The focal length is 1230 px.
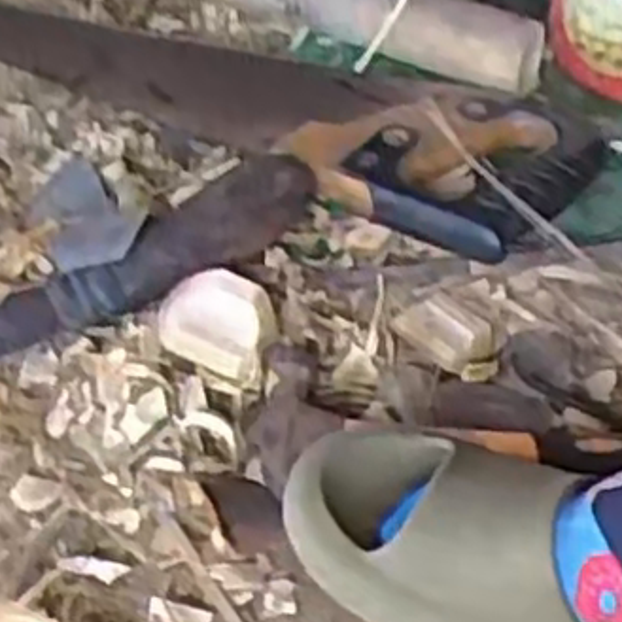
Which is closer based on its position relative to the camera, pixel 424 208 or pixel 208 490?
pixel 208 490

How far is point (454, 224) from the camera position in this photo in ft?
2.09

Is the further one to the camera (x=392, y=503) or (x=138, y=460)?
(x=138, y=460)

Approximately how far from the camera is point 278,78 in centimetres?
74.9

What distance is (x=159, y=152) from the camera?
0.70m

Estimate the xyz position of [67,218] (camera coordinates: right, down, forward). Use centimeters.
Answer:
(-12.3, -4.6, 66.0)

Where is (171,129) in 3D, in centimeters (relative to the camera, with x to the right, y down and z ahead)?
(-7.6, -9.8, 71.3)

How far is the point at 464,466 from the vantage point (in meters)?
0.52

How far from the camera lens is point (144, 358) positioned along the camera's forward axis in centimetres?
61.1

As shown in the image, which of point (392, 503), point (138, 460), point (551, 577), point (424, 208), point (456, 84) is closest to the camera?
point (551, 577)

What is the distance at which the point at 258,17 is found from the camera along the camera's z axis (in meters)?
0.79

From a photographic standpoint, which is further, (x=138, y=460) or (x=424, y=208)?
(x=424, y=208)

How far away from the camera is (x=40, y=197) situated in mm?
679

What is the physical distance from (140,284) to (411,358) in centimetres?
13.7

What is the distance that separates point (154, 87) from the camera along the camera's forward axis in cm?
73.3

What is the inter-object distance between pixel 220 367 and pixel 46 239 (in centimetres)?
12.1

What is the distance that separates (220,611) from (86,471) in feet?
0.33

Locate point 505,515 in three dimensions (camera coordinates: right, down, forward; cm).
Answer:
(7.8, 8.2, 48.6)

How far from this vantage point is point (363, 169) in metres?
0.65

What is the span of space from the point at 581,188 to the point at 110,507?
0.978 feet

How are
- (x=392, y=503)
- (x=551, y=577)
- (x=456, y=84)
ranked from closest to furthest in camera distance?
(x=551, y=577) < (x=392, y=503) < (x=456, y=84)

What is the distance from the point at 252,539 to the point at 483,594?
0.403 ft

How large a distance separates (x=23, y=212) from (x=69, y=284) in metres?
0.07
